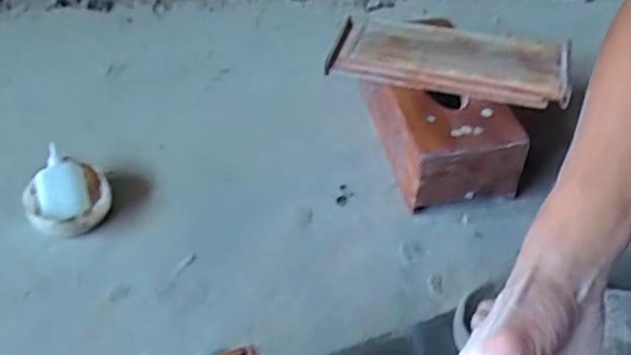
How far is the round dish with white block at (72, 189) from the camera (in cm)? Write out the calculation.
Endpoints: (31, 179), (104, 219)
Actual size ~ 9.6 cm
Apparent size = sqrt((104 - 31)**2 + (219 - 179)**2) = 83 px
Focal length ~ 580 px
Distance from the camera = focal length * actual size / apparent size = 580 * 9.6 / 83 = 67.1 cm
